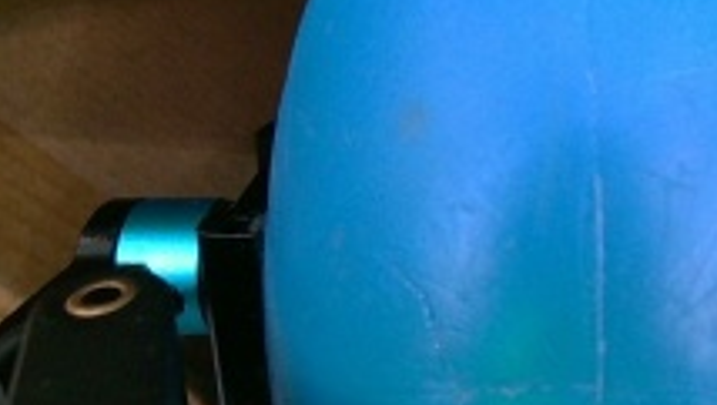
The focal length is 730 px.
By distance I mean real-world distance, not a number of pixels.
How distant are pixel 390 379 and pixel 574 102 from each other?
29 millimetres

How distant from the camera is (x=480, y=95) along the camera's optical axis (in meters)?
0.06

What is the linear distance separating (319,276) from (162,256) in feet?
0.08

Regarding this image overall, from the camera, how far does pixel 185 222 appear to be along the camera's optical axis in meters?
0.09

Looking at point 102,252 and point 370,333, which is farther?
point 102,252

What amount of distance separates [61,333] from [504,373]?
0.134ft

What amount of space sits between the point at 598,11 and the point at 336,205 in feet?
0.10

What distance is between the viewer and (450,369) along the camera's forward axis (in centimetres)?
6.4

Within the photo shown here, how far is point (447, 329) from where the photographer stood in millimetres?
64

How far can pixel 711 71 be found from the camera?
0.198ft

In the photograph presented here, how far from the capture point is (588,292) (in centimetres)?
6.1

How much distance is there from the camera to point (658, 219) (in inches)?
2.35

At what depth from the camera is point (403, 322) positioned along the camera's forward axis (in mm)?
65

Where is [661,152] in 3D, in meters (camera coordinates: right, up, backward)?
(0.026, 0.004, -0.060)

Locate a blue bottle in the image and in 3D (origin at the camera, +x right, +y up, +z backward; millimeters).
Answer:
(577, 162), at (19, 3, -61)

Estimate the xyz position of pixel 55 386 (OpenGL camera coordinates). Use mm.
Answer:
(-25, -15, -66)

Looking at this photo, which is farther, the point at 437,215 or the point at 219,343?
the point at 219,343
